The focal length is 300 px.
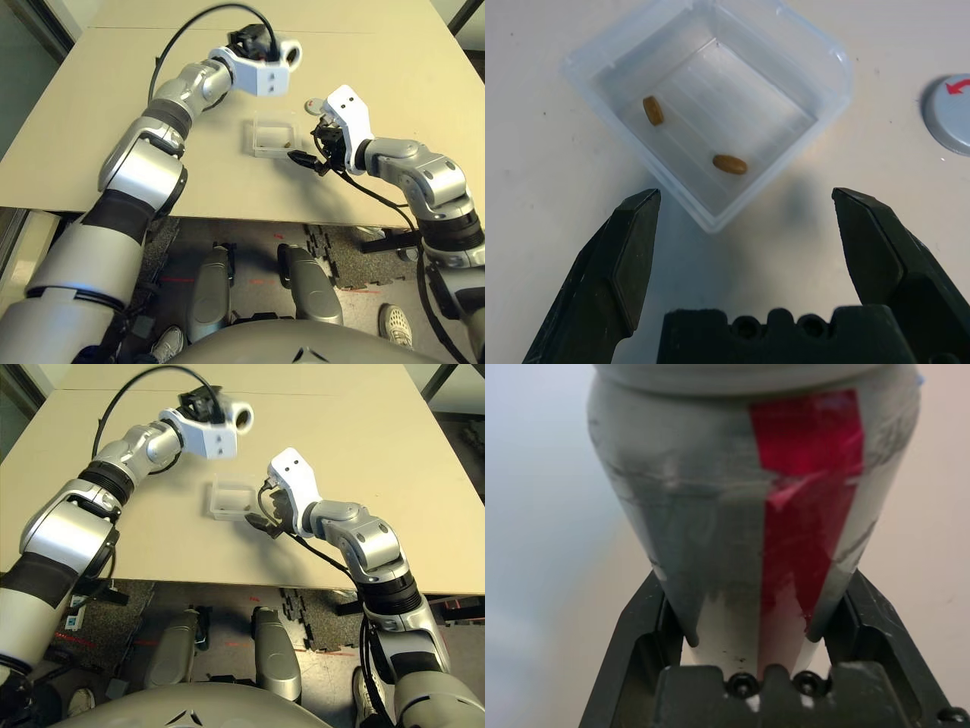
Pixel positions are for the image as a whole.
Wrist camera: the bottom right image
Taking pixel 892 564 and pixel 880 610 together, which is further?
pixel 892 564

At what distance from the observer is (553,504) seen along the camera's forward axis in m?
0.374

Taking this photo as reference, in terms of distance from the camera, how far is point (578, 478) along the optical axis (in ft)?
1.221

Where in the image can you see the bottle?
[758, 516]

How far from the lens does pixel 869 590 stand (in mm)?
88

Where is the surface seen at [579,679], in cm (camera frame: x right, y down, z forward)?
(-20.3, 18.0, 40.7)

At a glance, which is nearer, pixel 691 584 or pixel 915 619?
pixel 691 584

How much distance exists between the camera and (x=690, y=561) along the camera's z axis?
0.061 metres

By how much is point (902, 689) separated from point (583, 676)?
440mm

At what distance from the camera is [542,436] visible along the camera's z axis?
36.1cm

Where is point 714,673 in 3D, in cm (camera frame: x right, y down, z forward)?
(-0.3, 2.6, 6.2)

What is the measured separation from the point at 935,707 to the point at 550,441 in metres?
0.430

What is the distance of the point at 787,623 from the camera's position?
77 mm

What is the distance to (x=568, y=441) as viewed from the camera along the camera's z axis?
366 millimetres

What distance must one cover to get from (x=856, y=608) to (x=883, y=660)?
14mm

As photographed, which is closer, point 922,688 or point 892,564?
point 922,688

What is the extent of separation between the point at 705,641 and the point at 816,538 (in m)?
0.047

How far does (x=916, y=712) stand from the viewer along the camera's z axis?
6.1 cm
